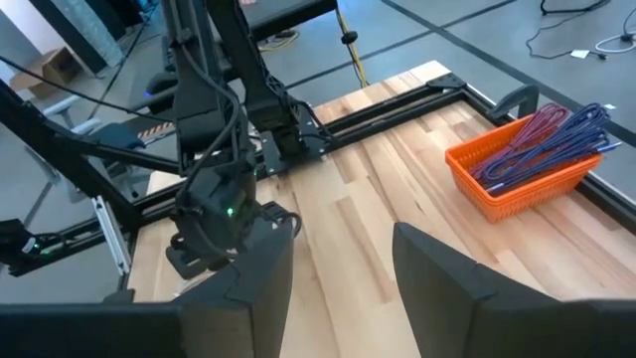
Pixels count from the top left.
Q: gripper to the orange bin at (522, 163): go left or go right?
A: right
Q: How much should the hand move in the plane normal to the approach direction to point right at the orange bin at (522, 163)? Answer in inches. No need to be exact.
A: right by 11 / down by 3
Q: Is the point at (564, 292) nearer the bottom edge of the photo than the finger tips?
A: yes
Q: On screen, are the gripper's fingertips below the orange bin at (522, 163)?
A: yes
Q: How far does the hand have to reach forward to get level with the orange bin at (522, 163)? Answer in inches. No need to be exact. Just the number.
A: 13
